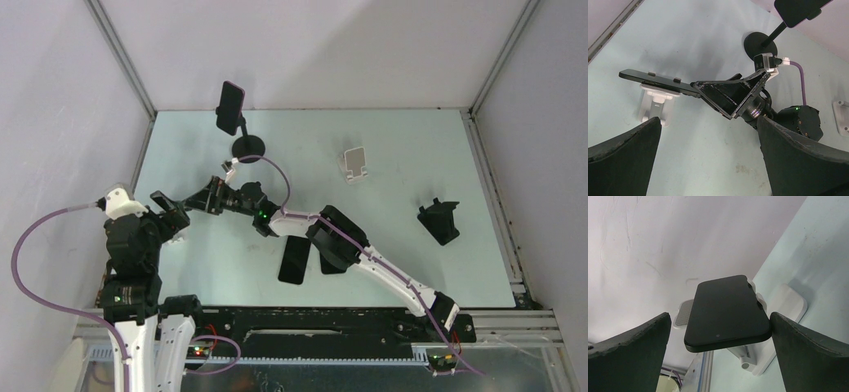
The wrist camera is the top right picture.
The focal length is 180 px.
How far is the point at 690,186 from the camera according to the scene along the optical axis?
13.76 inches

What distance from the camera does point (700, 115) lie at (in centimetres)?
40.9

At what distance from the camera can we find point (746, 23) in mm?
576

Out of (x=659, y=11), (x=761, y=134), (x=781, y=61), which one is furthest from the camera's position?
(x=659, y=11)

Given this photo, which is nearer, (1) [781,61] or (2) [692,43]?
(1) [781,61]

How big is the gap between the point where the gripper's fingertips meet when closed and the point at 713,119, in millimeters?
271

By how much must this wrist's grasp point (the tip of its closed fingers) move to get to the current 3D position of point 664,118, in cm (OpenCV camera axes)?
(-10.6, 2.6, 21.7)

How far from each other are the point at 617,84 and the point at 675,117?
0.470ft

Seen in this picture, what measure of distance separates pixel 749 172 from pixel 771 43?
387mm

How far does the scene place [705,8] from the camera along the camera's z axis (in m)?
0.532

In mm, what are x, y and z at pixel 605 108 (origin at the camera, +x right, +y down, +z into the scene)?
(-228, 22, 339)

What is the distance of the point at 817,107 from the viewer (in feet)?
1.839

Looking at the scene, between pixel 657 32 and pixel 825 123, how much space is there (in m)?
0.557

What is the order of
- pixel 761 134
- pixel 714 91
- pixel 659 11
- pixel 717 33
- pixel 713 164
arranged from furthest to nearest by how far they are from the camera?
pixel 717 33, pixel 659 11, pixel 713 164, pixel 714 91, pixel 761 134

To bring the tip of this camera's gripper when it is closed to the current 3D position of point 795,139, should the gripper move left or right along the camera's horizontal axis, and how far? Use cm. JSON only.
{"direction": "right", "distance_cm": 5.1}

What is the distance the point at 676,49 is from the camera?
17.57 inches

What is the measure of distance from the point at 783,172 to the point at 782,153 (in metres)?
0.010

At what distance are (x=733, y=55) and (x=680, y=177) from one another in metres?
0.347

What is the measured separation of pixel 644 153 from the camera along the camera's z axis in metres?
0.111

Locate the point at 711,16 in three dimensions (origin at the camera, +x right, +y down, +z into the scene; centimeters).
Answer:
(-2.4, -24.6, 52.9)

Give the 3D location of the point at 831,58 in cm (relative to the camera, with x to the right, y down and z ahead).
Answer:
(43.1, -15.1, 68.4)

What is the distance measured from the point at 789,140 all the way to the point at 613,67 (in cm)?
39.9

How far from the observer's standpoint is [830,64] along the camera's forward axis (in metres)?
0.667

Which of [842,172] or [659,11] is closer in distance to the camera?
[842,172]

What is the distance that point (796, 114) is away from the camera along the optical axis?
29.1 cm

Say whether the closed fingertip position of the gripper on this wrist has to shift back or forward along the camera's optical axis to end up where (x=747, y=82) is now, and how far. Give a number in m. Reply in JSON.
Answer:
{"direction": "forward", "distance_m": 0.152}

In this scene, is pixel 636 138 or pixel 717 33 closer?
pixel 636 138
